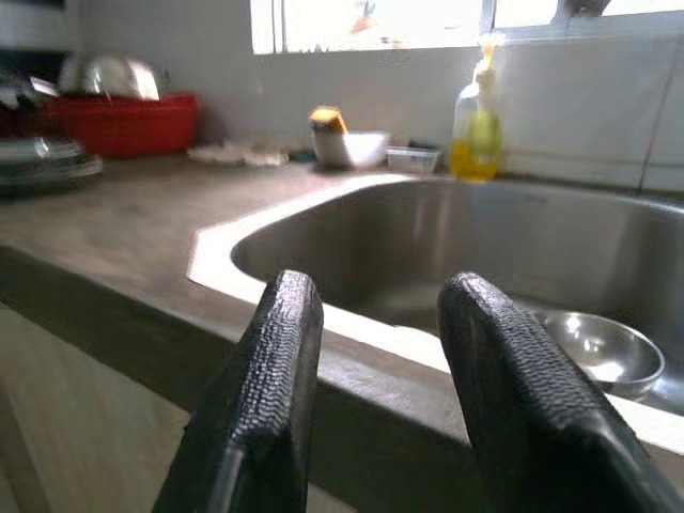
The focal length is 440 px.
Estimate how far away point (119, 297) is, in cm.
28.7
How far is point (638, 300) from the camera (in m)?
0.534
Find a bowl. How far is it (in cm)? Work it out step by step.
Position in the image: (600, 347)
Opposite edges: (554, 310), (652, 384)
Size in the image = sqrt((652 - 554)^2 + (384 - 310)^2) = 123 px
Physical size ≈ 14.1 cm
Depth = focal length * physical size / size in the image = 440 * 14.1 / 123 = 50.4 cm
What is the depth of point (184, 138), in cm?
88.3
